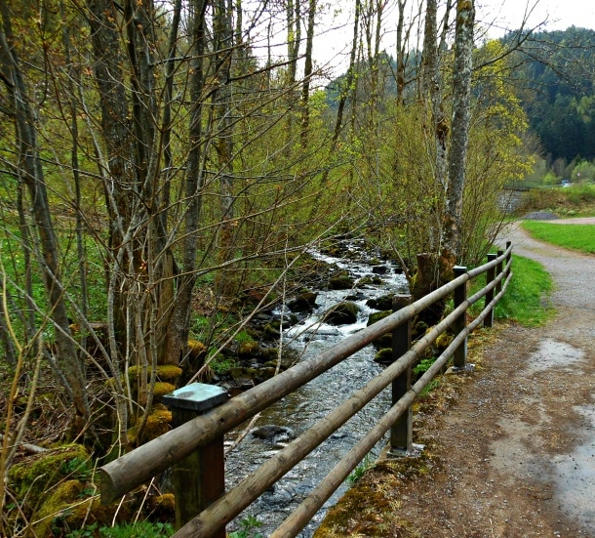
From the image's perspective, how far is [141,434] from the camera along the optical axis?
422 cm

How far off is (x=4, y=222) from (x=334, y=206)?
393 centimetres

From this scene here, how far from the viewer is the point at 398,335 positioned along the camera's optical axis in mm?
3521

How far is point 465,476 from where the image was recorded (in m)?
3.44

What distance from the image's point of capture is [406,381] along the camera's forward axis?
3.59 meters

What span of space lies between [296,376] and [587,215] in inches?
1690

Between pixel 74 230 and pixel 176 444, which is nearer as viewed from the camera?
pixel 176 444

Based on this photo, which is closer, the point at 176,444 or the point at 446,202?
the point at 176,444

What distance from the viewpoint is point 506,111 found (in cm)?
1396

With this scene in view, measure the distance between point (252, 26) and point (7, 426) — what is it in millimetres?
3552

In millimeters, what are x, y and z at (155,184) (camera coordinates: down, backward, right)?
(-654, -3602, -1094)

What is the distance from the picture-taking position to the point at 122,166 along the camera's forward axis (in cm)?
559

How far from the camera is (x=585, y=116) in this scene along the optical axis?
6494 cm

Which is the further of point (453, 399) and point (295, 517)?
point (453, 399)

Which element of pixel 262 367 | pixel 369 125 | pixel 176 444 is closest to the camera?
pixel 176 444

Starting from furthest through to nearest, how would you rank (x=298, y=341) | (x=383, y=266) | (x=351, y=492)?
1. (x=383, y=266)
2. (x=298, y=341)
3. (x=351, y=492)

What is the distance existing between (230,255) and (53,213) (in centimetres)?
268

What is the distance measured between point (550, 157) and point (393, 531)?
7743 cm

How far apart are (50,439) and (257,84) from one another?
4.47 m

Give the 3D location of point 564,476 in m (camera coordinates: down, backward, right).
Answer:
(1.53, -3.44, 1.96)

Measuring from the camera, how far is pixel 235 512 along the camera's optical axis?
1.72 m

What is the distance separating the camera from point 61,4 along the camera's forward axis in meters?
3.84

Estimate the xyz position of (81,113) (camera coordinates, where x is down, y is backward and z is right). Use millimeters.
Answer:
(-1318, -3969, -1836)
